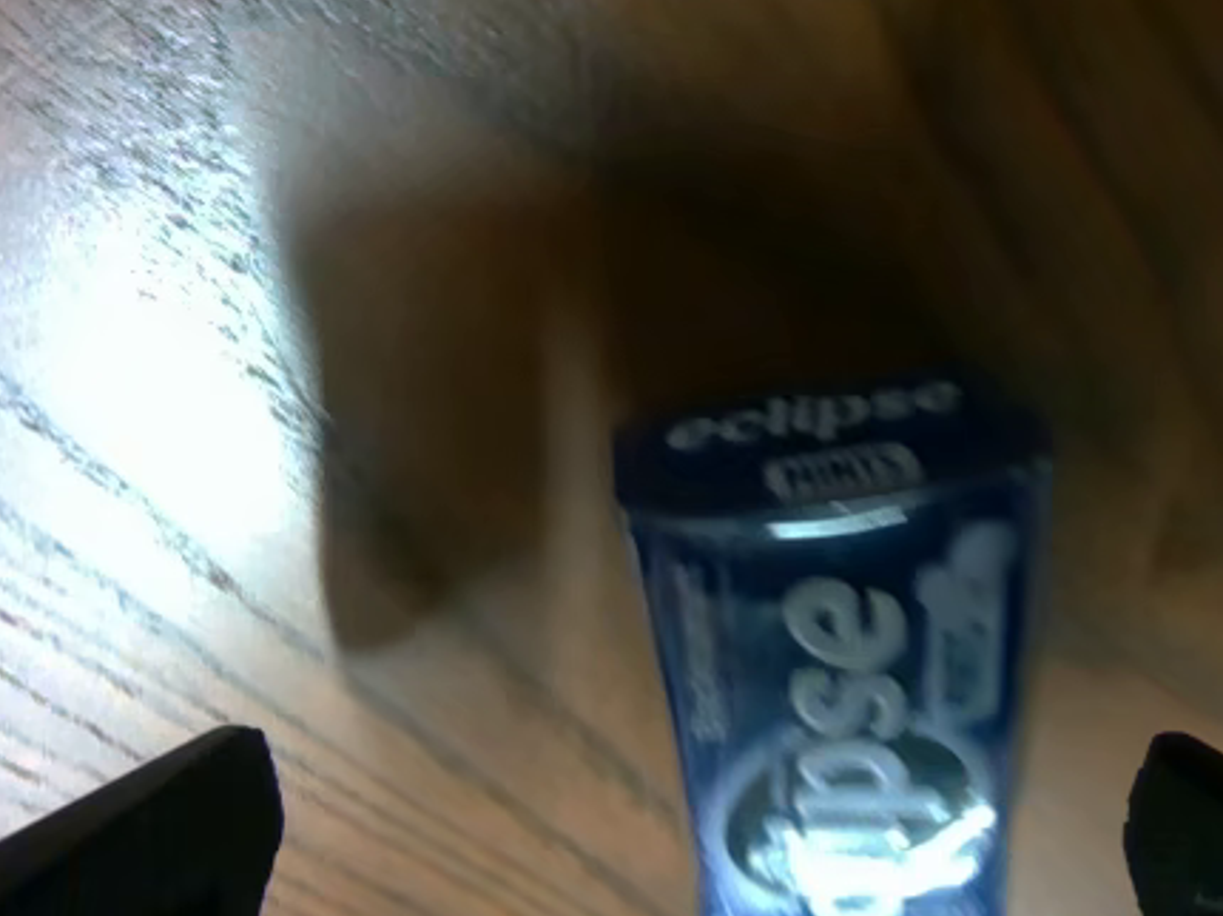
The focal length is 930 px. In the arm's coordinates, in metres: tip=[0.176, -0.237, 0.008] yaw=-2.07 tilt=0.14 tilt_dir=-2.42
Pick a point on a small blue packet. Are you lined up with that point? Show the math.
Small blue packet: pixel (837, 507)
Going straight down, the gripper lands at: (686, 780)
Offset right in the image ≈ 0.012 m
Offset up in the image ≈ 0.035 m
Image right, in the arm's axes = (cos(yaw), sin(yaw)) = (cos(-2.07), sin(-2.07)) = (-0.479, -0.878)
Image up, in the arm's axes = (-sin(yaw), cos(yaw)) = (0.878, -0.479)
Move = offset right * image right + offset up * image up = 0.012 * (-0.479, -0.878) + 0.035 * (0.878, -0.479) = (0.025, -0.027) m
Goal = tip + move = (0.176, -0.237) + (0.025, -0.027) = (0.201, -0.264) m
Distance to move = sqrt(0.025^2 + (-0.027)^2) = 0.037 m
Lined up (within 0.02 m)? 0.037 >= 0.02, so no
